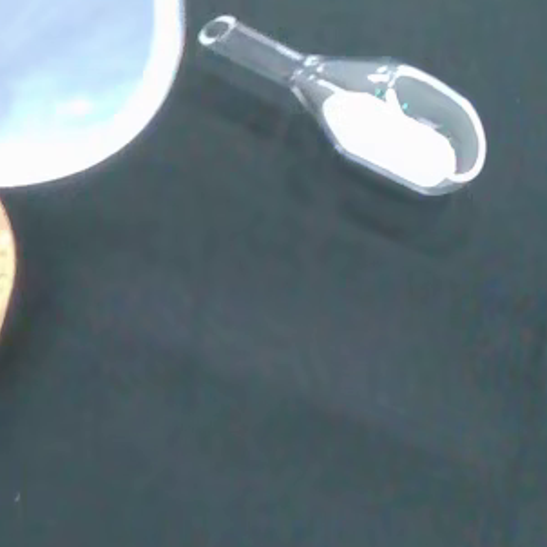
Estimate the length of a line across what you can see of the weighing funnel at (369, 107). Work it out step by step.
Actual size ≈ 10.9 cm
Edges: (205, 25), (482, 164)
Size in pixels = √((482 − 205)² + (164 − 25)²) = 310 px
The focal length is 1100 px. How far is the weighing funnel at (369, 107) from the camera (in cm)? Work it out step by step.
Distance = focal length × actual size ÷ size in pixels = 1100 × 10.9 ÷ 310 = 38.7 cm
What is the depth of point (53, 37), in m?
0.233
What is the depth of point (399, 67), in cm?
39.7
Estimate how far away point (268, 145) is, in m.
0.381
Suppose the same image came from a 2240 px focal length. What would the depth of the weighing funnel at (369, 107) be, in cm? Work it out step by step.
Distance = focal length × actual size ÷ size in pixels = 2240 × 10.9 ÷ 310 = 78.8 cm
